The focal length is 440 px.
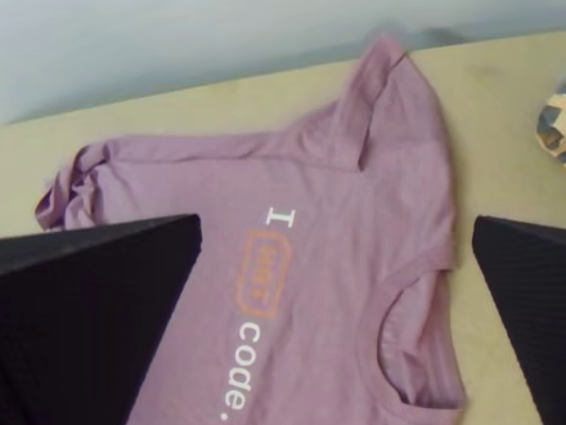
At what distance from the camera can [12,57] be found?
0.56 metres

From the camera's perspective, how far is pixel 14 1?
45.7 cm

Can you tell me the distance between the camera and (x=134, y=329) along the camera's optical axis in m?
0.08

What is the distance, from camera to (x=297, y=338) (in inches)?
15.58

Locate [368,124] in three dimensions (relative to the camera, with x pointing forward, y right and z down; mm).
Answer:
(434, 86, -88)

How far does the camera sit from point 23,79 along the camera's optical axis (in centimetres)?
61.3

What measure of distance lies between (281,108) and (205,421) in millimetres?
346

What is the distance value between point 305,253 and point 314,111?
153mm

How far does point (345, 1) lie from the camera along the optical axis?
1.427 feet

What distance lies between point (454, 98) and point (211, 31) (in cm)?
29.4

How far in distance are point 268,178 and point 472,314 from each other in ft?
0.80

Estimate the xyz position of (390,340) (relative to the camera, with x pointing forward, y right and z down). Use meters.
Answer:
(0.359, 0.087, 0.112)

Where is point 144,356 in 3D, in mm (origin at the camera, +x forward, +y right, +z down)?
(87, -29, 31)

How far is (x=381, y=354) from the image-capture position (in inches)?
14.17

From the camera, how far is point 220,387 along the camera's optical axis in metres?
0.41

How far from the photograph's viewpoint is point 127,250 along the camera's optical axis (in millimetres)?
79

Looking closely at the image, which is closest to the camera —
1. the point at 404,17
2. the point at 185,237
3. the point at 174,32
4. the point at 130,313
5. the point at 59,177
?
the point at 130,313

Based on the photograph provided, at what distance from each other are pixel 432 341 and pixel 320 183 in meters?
0.19

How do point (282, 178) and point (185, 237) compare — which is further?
point (282, 178)

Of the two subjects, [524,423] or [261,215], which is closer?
[524,423]

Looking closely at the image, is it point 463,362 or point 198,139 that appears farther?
point 198,139

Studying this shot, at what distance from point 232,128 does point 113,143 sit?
19.4 centimetres

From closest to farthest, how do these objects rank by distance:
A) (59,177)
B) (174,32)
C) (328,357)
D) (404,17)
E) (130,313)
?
(130,313) < (328,357) < (404,17) < (174,32) < (59,177)
